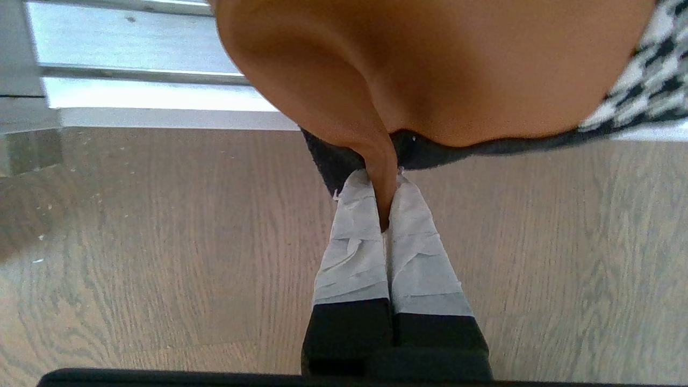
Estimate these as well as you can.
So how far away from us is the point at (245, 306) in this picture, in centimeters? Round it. 35cm
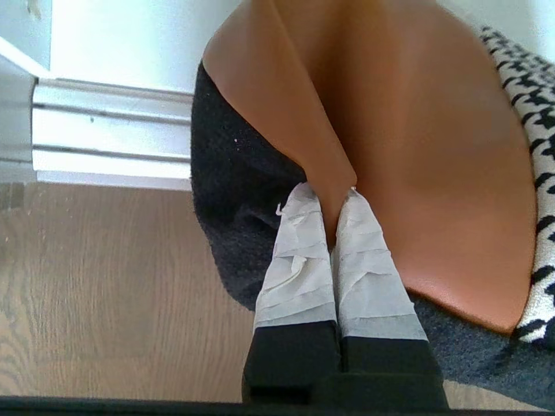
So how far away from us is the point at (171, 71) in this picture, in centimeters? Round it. 40cm
